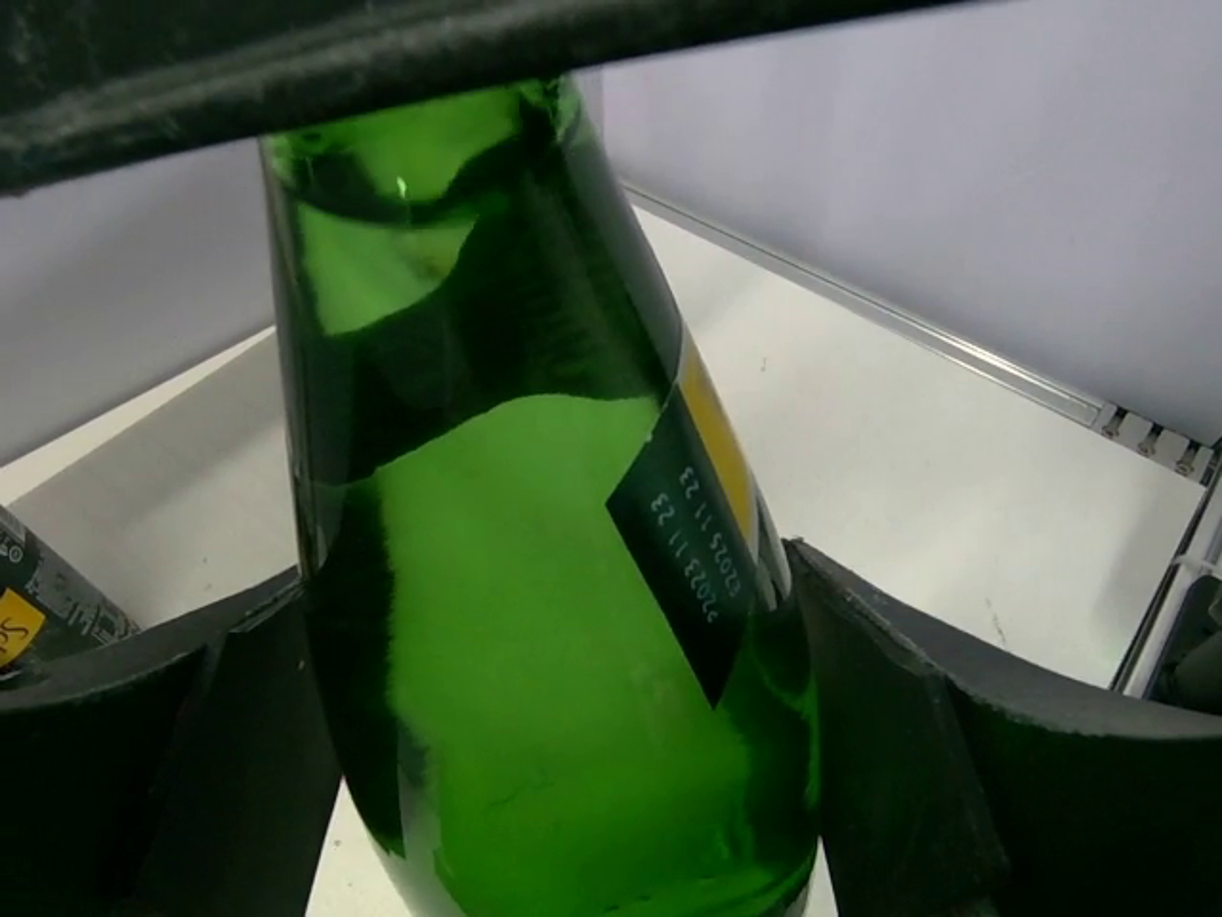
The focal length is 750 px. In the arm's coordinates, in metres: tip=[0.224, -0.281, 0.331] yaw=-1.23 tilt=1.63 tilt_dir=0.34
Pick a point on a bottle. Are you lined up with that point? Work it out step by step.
Bottle: pixel (58, 616)
Where the gripper would land, going straight down: below the picture
Gap right in the picture ≈ -0.243 m
Gap up in the picture ≈ 0.088 m
Picture right, in the arm's axes = (cos(yaw), sin(yaw)) = (cos(-1.23), sin(-1.23)) = (0.334, -0.942)
Picture up, in the arm's axes = (-sin(yaw), cos(yaw)) = (0.942, 0.334)
Move = gap right · picture right + gap up · picture up = -0.243 · (0.334, -0.942) + 0.088 · (0.942, 0.334) = (0.002, 0.258) m
Target = tip + move = (0.224, -0.281) + (0.002, 0.258) = (0.226, -0.023) m
Length of the move = √(0.002² + 0.258²) = 0.258 m
Lined up (within 0.02 m)? 0.258 ≥ 0.02, so no
